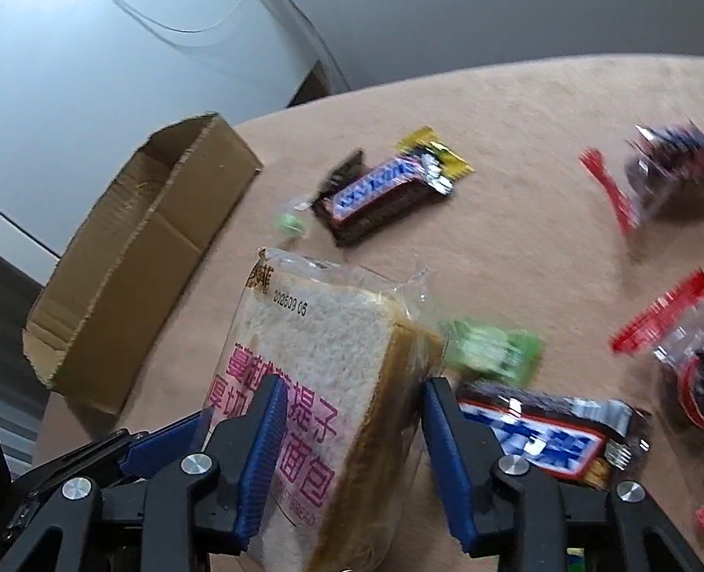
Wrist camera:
Are the camera and the point at (165, 241) separated by more than 70 centimeters?

No.

Which is the more faraway one, the point at (16, 133) or the point at (590, 312)?

The point at (16, 133), I'd say.

Estimate depth: the point at (447, 170). No need to be exact.

Roughly 23 centimeters.

